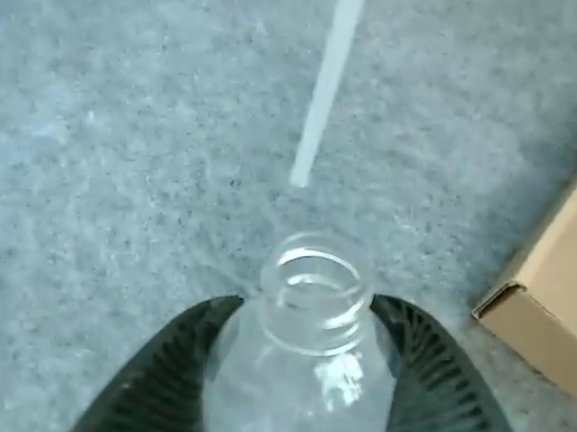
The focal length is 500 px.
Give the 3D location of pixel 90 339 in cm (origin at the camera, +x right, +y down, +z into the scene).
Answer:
(-7.4, 4.7, 19.8)

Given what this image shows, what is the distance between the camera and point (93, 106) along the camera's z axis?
9.62 inches

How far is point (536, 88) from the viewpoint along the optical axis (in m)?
0.256

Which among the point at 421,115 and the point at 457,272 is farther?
the point at 421,115

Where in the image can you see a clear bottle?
[313, 298]

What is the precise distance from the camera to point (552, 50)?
0.879 ft

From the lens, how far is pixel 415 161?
0.769 feet

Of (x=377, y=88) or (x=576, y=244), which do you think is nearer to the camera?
(x=576, y=244)

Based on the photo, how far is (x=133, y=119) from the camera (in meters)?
0.242

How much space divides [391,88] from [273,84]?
0.060 metres

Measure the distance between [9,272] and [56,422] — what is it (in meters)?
0.062

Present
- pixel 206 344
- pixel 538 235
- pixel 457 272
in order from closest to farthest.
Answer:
pixel 206 344
pixel 538 235
pixel 457 272

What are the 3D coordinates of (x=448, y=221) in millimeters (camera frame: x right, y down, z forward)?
(71, 2, 221)

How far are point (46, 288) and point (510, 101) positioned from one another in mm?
230

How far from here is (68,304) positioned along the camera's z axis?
0.203 meters

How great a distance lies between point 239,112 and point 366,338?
15.7cm

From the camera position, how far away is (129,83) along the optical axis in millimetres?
251

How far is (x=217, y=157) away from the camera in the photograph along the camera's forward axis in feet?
0.767
